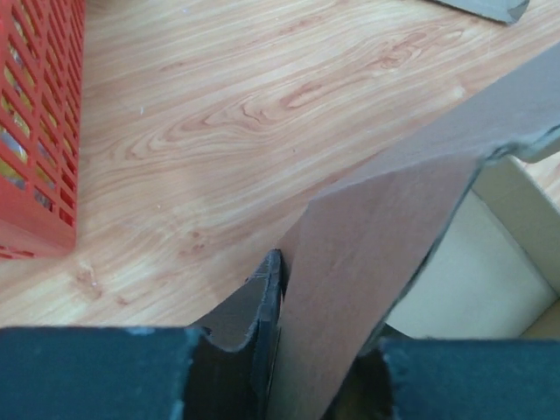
If I add a logo on one half, which half makes it overlap the part of the box seen at (514, 282), right or left?
right
If the basket seen at (1, 45) gets towed away from the middle of the image, which side goes first, right or left?
left
Which way should the camera pan to push the basket seen at (1, 45) further from the centre of the view, left or right?
right
